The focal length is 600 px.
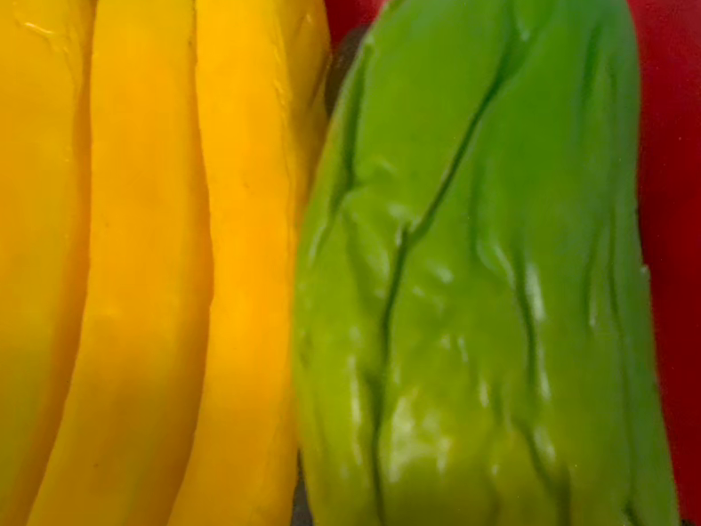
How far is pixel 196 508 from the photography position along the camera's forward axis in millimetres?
163

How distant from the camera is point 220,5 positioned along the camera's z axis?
0.528 ft

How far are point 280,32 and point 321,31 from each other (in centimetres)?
1.3

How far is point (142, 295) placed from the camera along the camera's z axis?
0.582ft

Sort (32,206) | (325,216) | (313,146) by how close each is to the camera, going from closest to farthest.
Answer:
(325,216) → (313,146) → (32,206)

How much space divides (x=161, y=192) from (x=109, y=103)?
2.6 cm

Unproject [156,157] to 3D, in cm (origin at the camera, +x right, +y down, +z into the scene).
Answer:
(-4.8, -2.7, 17.5)

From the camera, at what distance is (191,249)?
0.569ft

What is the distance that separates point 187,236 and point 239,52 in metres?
0.047

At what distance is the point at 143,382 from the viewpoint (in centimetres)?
17.6

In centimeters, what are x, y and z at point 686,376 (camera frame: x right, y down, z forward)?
(7.0, 2.3, 11.4)

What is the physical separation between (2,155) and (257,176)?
68 millimetres

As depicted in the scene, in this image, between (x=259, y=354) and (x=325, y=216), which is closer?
(x=325, y=216)

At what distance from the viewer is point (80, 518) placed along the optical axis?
0.169 meters

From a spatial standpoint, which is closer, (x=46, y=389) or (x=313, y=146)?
(x=313, y=146)

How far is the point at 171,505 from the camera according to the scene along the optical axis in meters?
0.168

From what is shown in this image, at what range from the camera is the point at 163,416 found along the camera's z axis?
6.82 inches

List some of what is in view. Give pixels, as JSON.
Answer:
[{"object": "green fruit", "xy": [483, 316]}]
